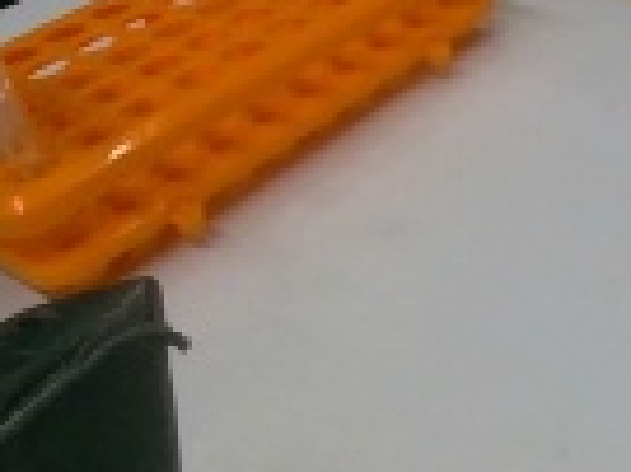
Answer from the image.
<question>What is the range offset of the surface at (549, 123) behind the surface at (217, 371)?</question>
<answer>That's about 2.7 inches.</answer>
<question>Depth estimate for the surface at (399, 91), please.</question>
<answer>Looks like 17.7 inches.</answer>
<question>Which lies at a shorter distance from the camera: the surface at (207, 184) or the surface at (362, 376)?</question>
<answer>The surface at (362, 376) is closest.</answer>
<question>What's the camera's distance to the surface at (7, 175)?</question>
<answer>Somewhere near 14.4 inches.</answer>
<question>distance camera the surface at (446, 175)</question>
<answer>Depth: 15.3 inches.</answer>
<question>Estimate the distance that separates the surface at (549, 123) and the surface at (7, 175).</question>
<answer>That's roughly 7.7 inches.</answer>
<question>Find the real distance, not the image one, between the surface at (362, 376) and the surface at (399, 91).</question>
<answer>Estimated: 6.9 inches.</answer>
